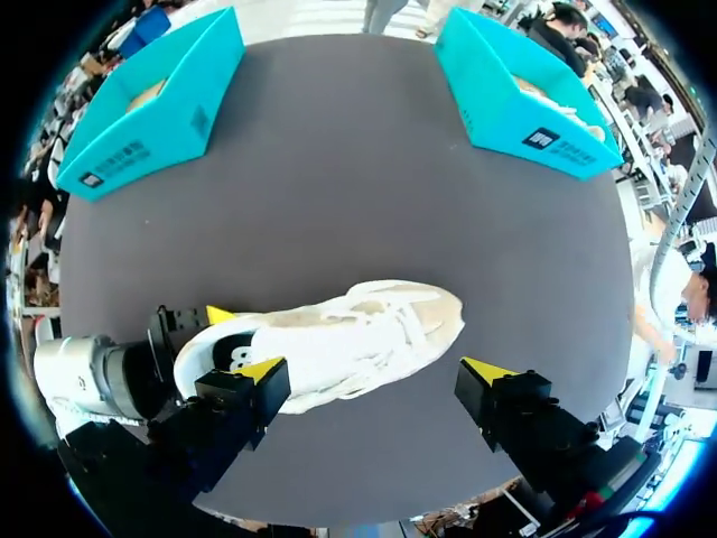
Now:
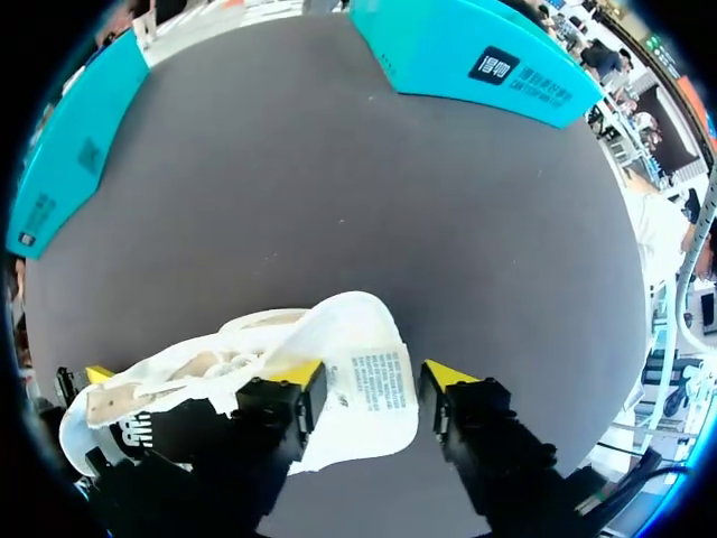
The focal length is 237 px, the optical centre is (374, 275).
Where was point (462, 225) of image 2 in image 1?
[500, 249]
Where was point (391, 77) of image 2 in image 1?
[469, 132]
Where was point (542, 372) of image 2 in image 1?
[535, 356]
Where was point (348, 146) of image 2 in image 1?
[442, 184]
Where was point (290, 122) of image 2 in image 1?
[404, 155]
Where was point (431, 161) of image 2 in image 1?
[489, 204]
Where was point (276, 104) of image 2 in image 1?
[392, 135]
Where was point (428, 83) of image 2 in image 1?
[496, 143]
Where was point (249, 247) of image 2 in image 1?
[377, 238]
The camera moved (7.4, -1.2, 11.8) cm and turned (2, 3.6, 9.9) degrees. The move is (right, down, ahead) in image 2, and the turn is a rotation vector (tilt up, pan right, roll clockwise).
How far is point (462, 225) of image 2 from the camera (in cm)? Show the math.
Match in image 1: (500, 249)
Lens distortion: too large to triangulate
Depth ≈ 19.7 cm
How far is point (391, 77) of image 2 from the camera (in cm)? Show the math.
Match in image 1: (469, 132)
Lens distortion: too large to triangulate
Depth ≈ 20.2 cm
